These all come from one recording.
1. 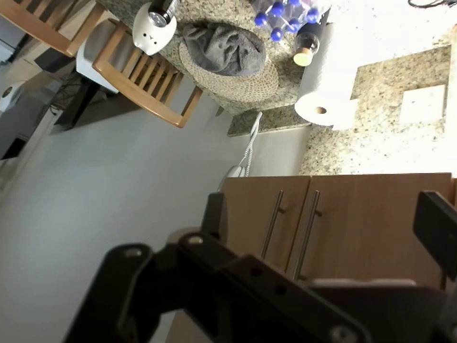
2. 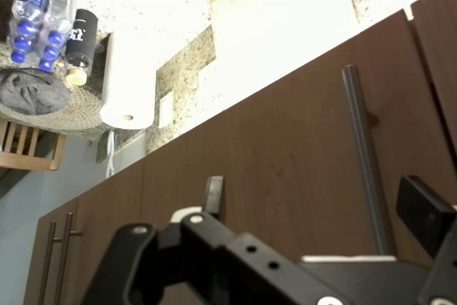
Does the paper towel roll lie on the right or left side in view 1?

right

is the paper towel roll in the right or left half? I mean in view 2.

left

